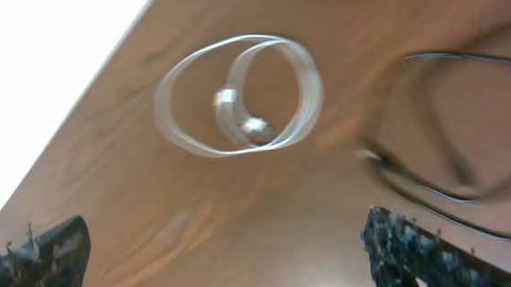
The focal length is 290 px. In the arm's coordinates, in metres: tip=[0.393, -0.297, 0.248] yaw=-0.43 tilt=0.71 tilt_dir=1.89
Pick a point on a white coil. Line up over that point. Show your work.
White coil: at (238, 124)
Spot straight below the gripper: (340, 183)
Gap right in the image ≈ -0.125 m
Gap up in the image ≈ 0.071 m
Image right, in the arm's axes = (cos(yaw), sin(yaw)) = (cos(-0.43), sin(-0.43)) = (0.909, -0.417)
Image up, in the arm's axes = (-sin(yaw), cos(yaw)) = (0.417, 0.909)
Move = gap right × image right + gap up × image up = -0.125 × (0.909, -0.417) + 0.071 × (0.417, 0.909) = (-0.084, 0.117) m
New position = tip + move = (0.393, -0.297) + (-0.084, 0.117) = (0.309, -0.180) m
Distance to move = √((-0.084)² + 0.117²) = 0.144 m
Lined up already (within 0.02 m)? 0.144 ≥ 0.02, so no
